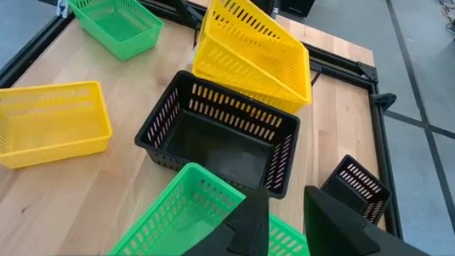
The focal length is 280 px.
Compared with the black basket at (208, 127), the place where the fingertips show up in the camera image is lower.
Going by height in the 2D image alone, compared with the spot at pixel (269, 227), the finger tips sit higher.
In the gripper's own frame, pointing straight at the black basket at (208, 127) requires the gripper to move down.
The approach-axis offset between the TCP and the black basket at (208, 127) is 25.1 cm.
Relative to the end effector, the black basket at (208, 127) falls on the left.
